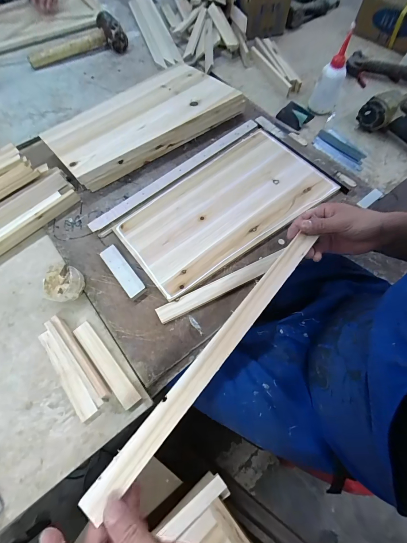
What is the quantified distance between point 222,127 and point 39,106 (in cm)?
49.2

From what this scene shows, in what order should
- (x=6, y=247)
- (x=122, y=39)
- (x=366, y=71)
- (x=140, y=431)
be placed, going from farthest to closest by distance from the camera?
1. (x=122, y=39)
2. (x=366, y=71)
3. (x=6, y=247)
4. (x=140, y=431)

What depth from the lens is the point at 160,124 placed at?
0.54 m

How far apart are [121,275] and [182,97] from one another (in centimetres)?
45.5

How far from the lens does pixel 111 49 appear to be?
2.525ft

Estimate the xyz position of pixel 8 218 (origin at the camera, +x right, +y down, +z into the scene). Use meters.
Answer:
(-0.377, -0.103, 0.488)

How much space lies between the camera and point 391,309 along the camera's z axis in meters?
0.31

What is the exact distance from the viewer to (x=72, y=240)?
1.621 feet

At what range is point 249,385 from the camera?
0.48m

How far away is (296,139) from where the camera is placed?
590mm

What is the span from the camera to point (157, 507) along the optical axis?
52.8 cm

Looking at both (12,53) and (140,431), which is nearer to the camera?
(140,431)

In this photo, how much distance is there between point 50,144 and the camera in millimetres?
546

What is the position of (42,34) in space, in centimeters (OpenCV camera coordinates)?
(-50.4, -74.0, 78.9)

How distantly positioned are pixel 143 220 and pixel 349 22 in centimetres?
94.1

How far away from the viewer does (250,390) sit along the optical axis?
47.8 cm

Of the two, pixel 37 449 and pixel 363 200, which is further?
pixel 363 200

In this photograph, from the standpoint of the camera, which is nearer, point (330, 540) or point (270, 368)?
point (270, 368)

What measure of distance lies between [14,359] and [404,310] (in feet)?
1.82

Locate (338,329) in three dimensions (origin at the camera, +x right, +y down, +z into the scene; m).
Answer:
(0.229, 0.098, 0.427)

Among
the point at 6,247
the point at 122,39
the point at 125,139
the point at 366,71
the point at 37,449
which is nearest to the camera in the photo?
the point at 37,449

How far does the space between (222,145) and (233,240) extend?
0.792 ft

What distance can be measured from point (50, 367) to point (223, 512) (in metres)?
0.44
